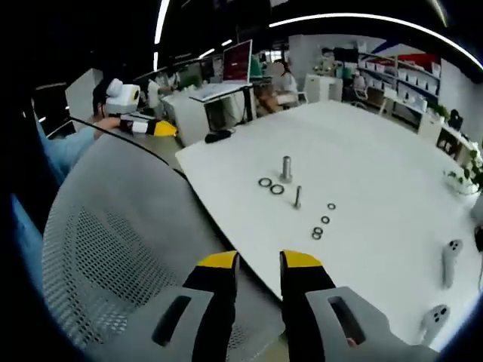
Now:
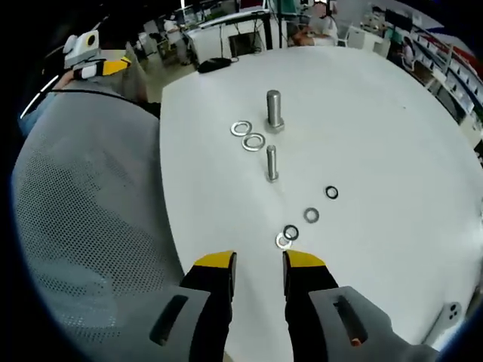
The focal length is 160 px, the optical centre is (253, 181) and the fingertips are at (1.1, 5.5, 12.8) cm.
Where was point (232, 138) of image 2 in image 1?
[260, 189]
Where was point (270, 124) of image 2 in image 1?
[284, 177]
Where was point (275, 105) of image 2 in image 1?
[288, 166]
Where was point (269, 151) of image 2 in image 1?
[299, 188]
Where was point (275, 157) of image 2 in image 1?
[300, 193]
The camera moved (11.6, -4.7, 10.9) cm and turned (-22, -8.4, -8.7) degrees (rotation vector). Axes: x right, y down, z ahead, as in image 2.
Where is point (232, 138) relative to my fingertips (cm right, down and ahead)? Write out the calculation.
Same point in image 1: (260, 189)
Lens distortion: small
With the camera's turn undone = (260, 189) rotated by (22, 8.4, 8.7) degrees = (289, 128)
Disparity in x = 289 - 232 = 57 px
Pixels from centre = 289 - 253 = 36 px
Depth = (focal length × move right - pixels from centre × move ahead) / disparity = (160 × 11.6 - 36 × 10.9) / 57 = (1856 - 392.4) / 57 = 1463.6 / 57 = 25.7 cm
Right of the camera ≈ -3.4 cm
Down from the camera ≈ -7.2 cm
From the fingertips = (right, down, depth) - fingertips = (-3.4, -7.2, 25.7) - (1.1, 5.5, 12.8) = (-4.5, -12.7, 12.9) cm
Between the fingers? no
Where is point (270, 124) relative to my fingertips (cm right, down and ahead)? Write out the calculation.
Same point in image 1: (284, 177)
Lens distortion: small
With the camera's turn undone = (284, 177) rotated by (22, 8.4, 8.7) degrees = (319, 118)
Disparity in x = 319 - 270 = 49 px
Pixels from centre = 319 - 253 = 66 px
Depth = (focal length × move right - pixels from centre × move ahead) / disparity = (160 × 11.6 - 66 × 10.9) / 49 = (1856 - 719.4) / 49 = 1136.6 / 49 = 23.2 cm
Right of the camera ≈ 2.6 cm
Down from the camera ≈ -8.8 cm
From the fingertips = (right, down, depth) - fingertips = (2.6, -8.8, 23.2) - (1.1, 5.5, 12.8) = (1.5, -14.3, 10.4) cm
Between the fingers? no
